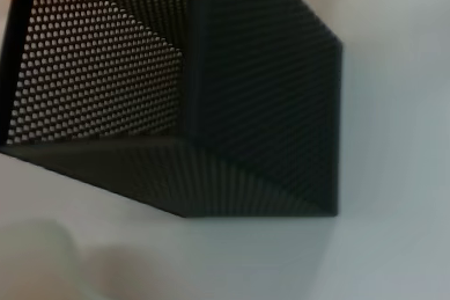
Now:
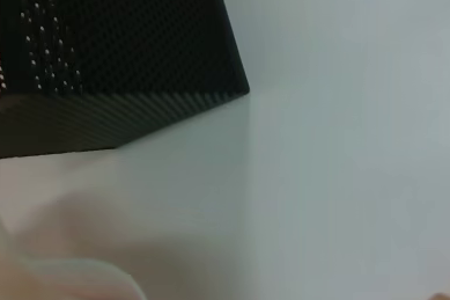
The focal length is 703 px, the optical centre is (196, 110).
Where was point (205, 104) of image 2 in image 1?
[292, 210]
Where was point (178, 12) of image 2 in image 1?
[307, 118]
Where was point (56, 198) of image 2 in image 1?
[107, 242]
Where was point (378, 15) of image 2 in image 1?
out of view
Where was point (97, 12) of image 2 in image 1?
[252, 92]
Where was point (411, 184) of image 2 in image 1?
out of view
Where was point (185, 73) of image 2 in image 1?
[297, 175]
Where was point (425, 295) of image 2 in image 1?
out of view
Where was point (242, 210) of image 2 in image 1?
out of view
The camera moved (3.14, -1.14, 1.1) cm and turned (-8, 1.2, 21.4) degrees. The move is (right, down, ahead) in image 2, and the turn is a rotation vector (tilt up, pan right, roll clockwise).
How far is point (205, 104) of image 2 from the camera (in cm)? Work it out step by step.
In image 1: (292, 210)
Lens distortion: small
With the camera's turn undone = (292, 210) rotated by (8, -1.2, -21.4) degrees = (288, 75)
Parallax in x = 288 − 205 = 83 px
Pixels from centre = 288 − 196 = 92 px
Depth = (focal length × move right − pixels from centre × move ahead) ÷ parallax = (703 × 3.14 − 92 × 1.1) ÷ 83 = (2207.42 − 101.2) ÷ 83 = 2106.22 ÷ 83 = 25.4 cm
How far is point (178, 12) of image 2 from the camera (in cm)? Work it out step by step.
In image 1: (307, 118)
Lens distortion: small
With the camera's turn undone = (307, 118) rotated by (8, -1.2, -21.4) degrees = (270, -17)
Parallax in x = 270 − 178 = 92 px
Pixels from centre = 270 − 196 = 74 px
Depth = (focal length × move right − pixels from centre × move ahead) ÷ parallax = (703 × 3.14 − 74 × 1.1) ÷ 92 = (2207.42 − 81.4) ÷ 92 = 2126.02 ÷ 92 = 23.1 cm
